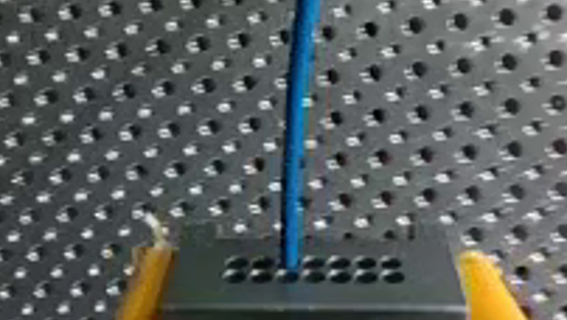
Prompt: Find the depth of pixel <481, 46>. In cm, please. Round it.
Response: Around 38 centimeters

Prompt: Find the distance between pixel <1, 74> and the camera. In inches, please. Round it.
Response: Around 16 inches

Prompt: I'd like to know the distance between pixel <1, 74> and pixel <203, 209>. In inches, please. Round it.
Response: Around 5 inches

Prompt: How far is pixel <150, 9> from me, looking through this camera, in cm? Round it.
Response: Around 40 centimeters

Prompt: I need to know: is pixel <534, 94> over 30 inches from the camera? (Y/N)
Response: N

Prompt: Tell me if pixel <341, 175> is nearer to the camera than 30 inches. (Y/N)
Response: Y

